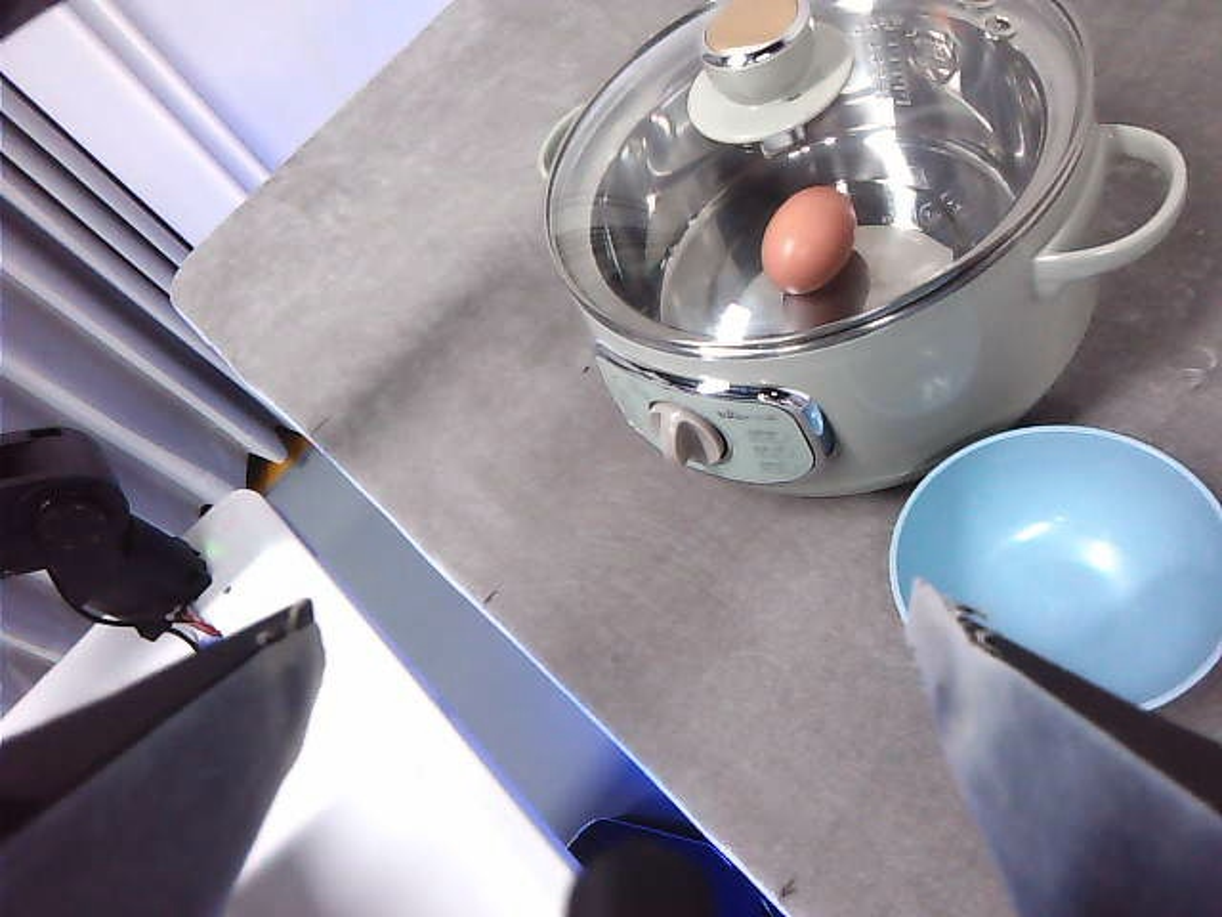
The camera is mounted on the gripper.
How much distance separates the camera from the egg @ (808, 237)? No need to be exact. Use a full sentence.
From where the picture was taken, the egg @ (808, 237) is about 0.42 metres away.

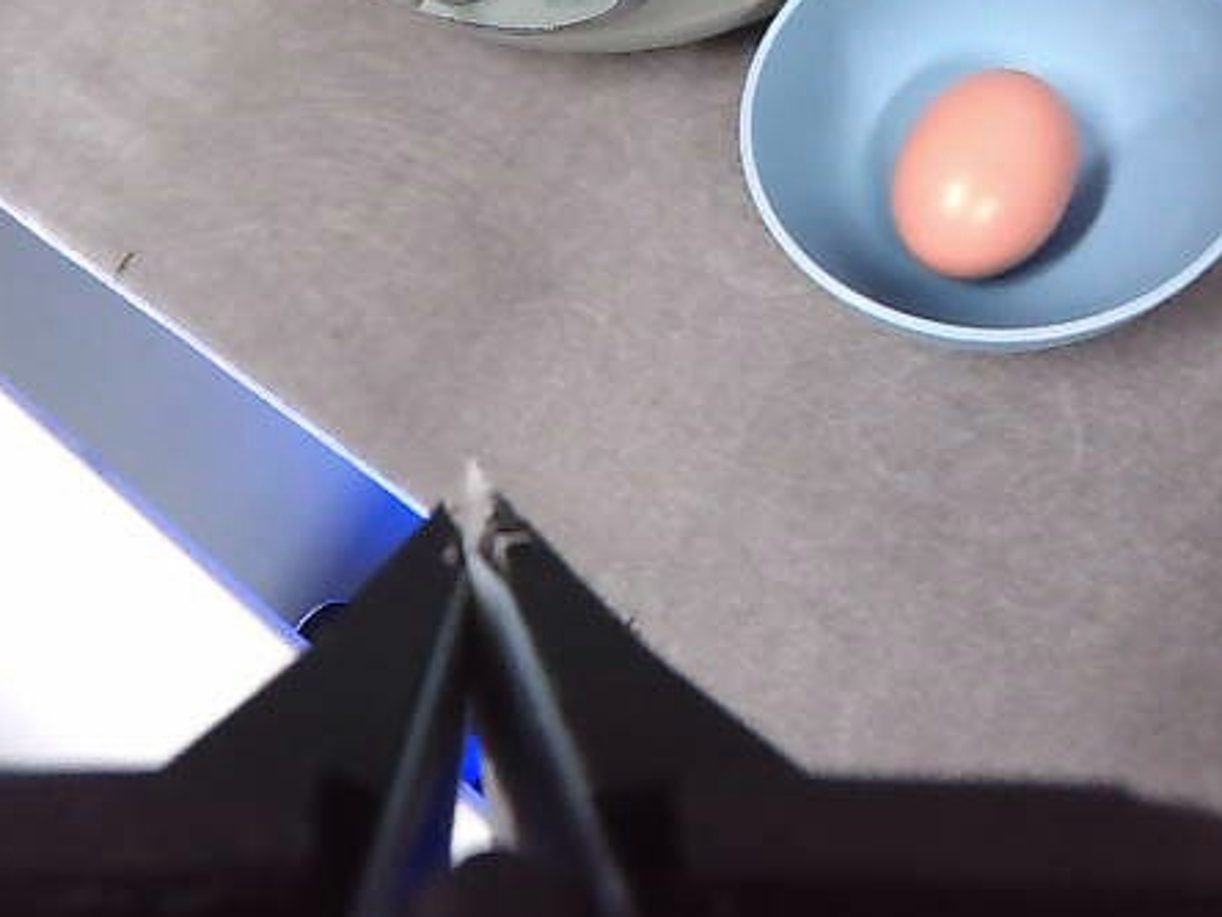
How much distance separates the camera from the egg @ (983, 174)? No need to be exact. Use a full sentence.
From where the picture was taken, the egg @ (983, 174) is about 0.31 metres away.

